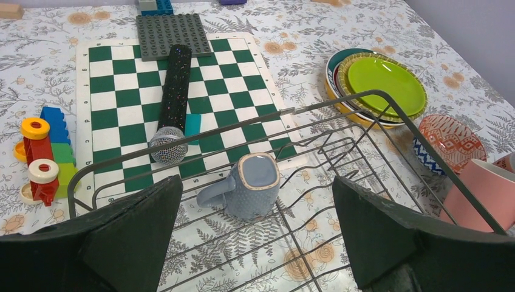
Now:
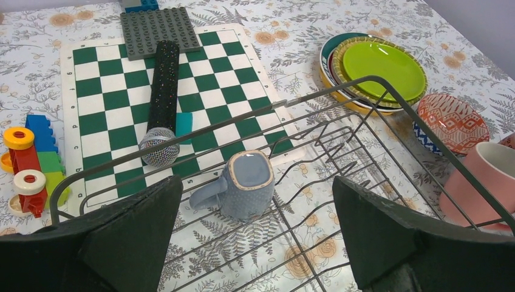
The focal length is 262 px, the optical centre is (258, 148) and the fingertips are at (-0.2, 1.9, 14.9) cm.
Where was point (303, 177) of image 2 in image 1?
[305, 184]
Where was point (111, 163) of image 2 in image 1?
[120, 159]
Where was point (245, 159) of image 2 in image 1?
[254, 160]
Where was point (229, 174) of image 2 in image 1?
[238, 174]
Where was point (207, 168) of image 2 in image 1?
[213, 169]
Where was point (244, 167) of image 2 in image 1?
[253, 168]
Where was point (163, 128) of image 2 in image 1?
[173, 127]
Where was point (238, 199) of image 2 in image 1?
[245, 199]
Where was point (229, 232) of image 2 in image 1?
[231, 232]
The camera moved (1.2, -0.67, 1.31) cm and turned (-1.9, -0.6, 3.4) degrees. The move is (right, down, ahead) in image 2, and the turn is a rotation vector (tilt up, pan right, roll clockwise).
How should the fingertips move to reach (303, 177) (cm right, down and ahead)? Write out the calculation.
In image 1: (305, 184)
Lens distortion: small
Corrected for the turn = (305, 184) rotated by (1.9, 0.6, -3.4) degrees = (309, 172)
Parallax in x = 309 - 303 = 6 px, too small to triangulate
Estimated depth ≈ 39.0 cm
Right of the camera = (x - centre x) × depth / focal length = (303 - 258) × 39.0 / 262 = 6.7 cm
Down from the camera = (y - centre y) × depth / focal length = (177 - 148) × 39.0 / 262 = 4.3 cm
Offset = (right, down, depth) - fingertips = (6.7, 4.3, 39.0) - (-0.2, 1.9, 14.9) = (6.9, 2.4, 24.1) cm
Would the fingertips close on that exact spot? no
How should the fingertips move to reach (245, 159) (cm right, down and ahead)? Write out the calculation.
In image 1: (254, 160)
Lens distortion: small, but there's too little parallax to triangulate reliably
Estimated depth ≈ 26.4 cm
Right of the camera = (x - centre x) × depth / focal length = (245 - 258) × 26.4 / 262 = -1.3 cm
Down from the camera = (y - centre y) × depth / focal length = (159 - 148) × 26.4 / 262 = 1.1 cm
Offset = (right, down, depth) - fingertips = (-1.3, 1.1, 26.4) - (-0.2, 1.9, 14.9) = (-1.1, -0.8, 11.5) cm
Would the fingertips close on that exact spot? no
